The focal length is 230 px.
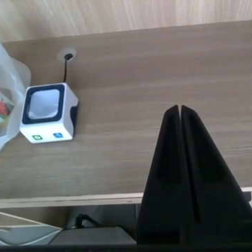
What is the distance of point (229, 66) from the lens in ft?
1.76

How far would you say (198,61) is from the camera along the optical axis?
56.4 cm

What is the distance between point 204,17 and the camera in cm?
61.1

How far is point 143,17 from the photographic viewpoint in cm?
63.2

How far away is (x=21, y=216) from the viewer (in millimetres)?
859

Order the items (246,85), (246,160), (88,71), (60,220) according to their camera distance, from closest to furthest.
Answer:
(246,160)
(246,85)
(88,71)
(60,220)

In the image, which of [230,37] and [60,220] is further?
[60,220]

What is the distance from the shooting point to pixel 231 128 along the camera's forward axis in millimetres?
451

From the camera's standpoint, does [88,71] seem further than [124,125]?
Yes

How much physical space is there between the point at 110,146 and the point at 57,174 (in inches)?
4.63

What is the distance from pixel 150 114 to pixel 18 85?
313 millimetres

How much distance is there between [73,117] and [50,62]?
0.23 m

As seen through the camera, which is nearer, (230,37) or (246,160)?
(246,160)

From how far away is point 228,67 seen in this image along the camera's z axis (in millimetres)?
535

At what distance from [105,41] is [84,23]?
2.82 inches

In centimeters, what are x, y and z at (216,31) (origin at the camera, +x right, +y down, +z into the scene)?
(25.0, -26.2, 60.7)

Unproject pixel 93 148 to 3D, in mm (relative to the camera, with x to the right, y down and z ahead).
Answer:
(-66, 48, 497)

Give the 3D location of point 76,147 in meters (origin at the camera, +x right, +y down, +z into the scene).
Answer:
(-0.103, 0.045, 0.508)

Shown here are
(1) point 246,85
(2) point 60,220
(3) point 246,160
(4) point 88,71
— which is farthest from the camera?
(2) point 60,220

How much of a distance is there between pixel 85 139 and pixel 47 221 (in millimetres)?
656

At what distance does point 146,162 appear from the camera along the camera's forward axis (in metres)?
0.46

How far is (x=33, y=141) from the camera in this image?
0.52 metres

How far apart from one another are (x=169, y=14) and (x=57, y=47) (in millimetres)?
332
